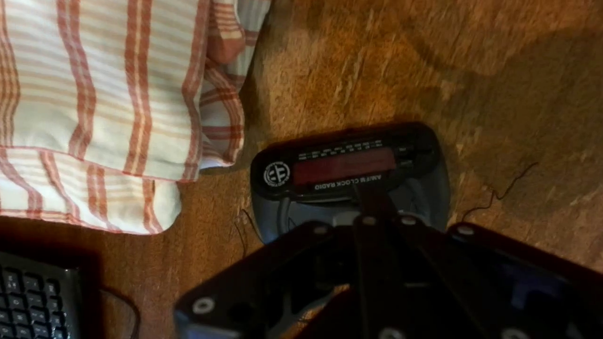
Query: Which is farther out, the clock located at 346,166 or the spot at 216,289?
Result: The clock located at 346,166
Query: i need the depth for the spot at 112,197
Round it.
Result: About 7 inches
Query: Which is at less depth: the spot at 264,230 or the spot at 526,221?
Result: The spot at 264,230
